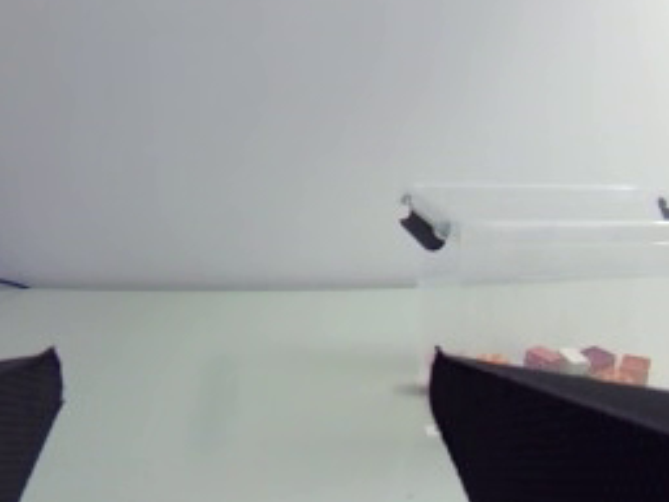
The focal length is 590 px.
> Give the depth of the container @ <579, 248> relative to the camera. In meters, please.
0.379 meters
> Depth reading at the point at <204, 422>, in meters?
0.458 meters
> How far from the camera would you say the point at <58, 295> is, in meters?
0.746 meters
